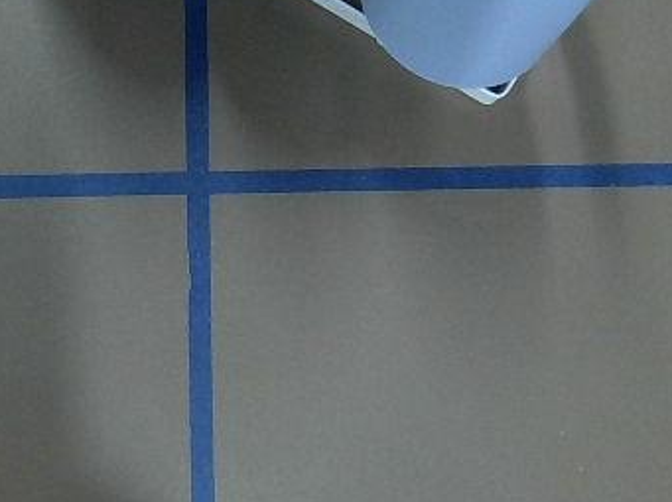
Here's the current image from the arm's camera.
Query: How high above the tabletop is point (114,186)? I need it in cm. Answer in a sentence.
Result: Measured up from the tabletop, point (114,186) is at 0 cm.
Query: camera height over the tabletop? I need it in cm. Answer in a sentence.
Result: The lens's height over the tabletop is 40 cm.
